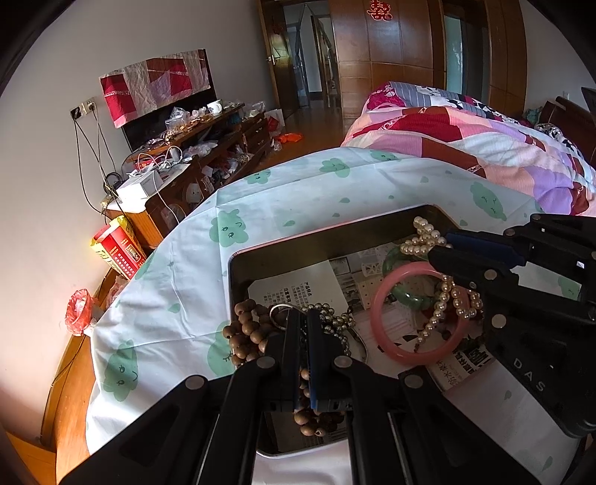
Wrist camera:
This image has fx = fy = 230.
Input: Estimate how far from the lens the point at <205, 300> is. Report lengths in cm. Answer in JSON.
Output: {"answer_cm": 19.9}
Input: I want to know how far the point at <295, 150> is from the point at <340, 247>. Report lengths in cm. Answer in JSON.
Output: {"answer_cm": 195.8}
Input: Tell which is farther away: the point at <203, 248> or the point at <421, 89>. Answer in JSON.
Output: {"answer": "point at <421, 89>"}
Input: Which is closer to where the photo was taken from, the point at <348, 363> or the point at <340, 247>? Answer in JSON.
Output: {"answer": "point at <348, 363>"}
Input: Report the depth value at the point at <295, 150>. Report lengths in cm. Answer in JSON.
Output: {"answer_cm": 191.7}
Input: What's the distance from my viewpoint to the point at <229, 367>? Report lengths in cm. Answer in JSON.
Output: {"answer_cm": 15.7}
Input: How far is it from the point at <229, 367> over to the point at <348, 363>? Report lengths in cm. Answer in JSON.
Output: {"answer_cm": 11.7}
